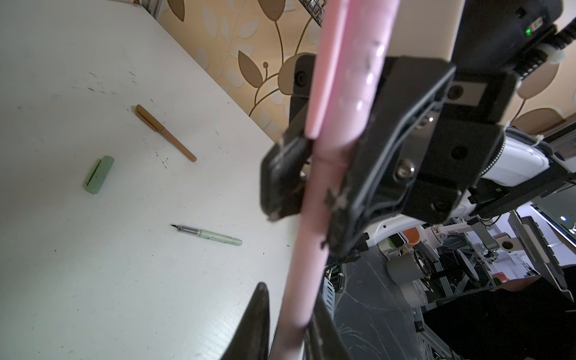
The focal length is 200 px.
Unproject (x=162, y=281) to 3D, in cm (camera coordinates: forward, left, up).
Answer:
(27.3, 17.0, -12.9)

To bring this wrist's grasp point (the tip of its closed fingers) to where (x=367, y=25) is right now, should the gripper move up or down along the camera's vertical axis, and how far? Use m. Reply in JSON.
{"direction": "up", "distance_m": 0.084}

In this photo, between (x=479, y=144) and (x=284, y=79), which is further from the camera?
(x=284, y=79)

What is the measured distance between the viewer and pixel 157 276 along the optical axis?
0.271m

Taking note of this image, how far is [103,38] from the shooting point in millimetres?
418

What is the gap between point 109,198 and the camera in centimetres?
28.1

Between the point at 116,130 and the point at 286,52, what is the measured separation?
0.470 m

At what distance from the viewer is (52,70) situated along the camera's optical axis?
0.318 meters

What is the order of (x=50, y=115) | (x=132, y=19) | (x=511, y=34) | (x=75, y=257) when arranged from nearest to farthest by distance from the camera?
(x=511, y=34), (x=75, y=257), (x=50, y=115), (x=132, y=19)

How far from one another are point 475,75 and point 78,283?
371 mm

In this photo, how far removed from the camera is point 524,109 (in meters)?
0.505

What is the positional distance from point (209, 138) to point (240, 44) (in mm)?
331

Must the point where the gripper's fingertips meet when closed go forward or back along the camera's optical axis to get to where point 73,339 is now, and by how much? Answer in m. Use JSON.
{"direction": "forward", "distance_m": 0.106}

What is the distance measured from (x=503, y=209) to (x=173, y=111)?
0.650 meters

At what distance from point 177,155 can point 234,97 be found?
1.248ft

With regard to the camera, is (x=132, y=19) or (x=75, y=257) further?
(x=132, y=19)

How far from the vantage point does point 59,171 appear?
10.21 inches

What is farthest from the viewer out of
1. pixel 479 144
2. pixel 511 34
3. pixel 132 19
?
pixel 132 19

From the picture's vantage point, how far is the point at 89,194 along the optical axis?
268 millimetres

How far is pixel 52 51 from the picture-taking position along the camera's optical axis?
33.4 cm

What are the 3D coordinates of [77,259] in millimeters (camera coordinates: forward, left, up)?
(230, 241, -86)

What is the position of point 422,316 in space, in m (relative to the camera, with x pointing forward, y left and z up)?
(0.737, -0.496, -0.470)

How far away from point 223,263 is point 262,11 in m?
0.613

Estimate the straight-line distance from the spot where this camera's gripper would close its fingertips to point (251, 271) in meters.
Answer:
0.301

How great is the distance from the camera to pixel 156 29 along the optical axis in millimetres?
555

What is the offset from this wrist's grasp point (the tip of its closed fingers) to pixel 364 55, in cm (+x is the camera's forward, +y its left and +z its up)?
(-4.7, -1.9, 7.8)

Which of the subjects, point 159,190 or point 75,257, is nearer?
point 75,257
